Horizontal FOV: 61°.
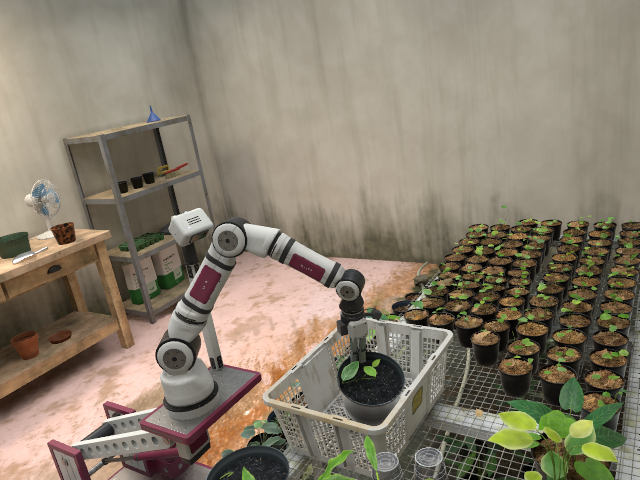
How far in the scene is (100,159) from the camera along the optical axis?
170.19 inches

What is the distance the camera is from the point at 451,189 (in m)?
4.22

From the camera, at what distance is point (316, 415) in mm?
1333

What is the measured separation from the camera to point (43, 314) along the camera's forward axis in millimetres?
3973

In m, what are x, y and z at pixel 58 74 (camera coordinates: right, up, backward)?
(-1.939, 1.227, -4.000)

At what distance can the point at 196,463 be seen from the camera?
7.425 ft

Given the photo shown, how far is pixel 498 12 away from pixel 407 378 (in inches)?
113.38

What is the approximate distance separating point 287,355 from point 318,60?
2430 mm

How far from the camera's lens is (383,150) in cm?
441.4

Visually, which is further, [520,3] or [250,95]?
[250,95]

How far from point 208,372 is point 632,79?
3.18 m

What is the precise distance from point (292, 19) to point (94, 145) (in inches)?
74.60

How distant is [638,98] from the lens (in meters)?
3.37

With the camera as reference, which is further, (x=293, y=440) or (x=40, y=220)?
(x=40, y=220)

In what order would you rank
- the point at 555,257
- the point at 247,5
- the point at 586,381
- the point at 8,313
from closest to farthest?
1. the point at 586,381
2. the point at 555,257
3. the point at 8,313
4. the point at 247,5

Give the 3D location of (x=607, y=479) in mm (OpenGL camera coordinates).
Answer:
(564, -470, -1058)

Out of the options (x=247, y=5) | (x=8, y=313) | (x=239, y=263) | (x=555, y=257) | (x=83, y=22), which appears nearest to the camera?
(x=555, y=257)

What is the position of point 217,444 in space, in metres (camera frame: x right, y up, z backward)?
(-0.520, -1.037, -2.735)

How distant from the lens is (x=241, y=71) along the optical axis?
4878 mm

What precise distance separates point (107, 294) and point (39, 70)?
168.7cm

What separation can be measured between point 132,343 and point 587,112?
3.54m

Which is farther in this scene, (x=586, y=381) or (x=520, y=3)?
(x=520, y=3)

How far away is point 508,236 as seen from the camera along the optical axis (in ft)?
8.44
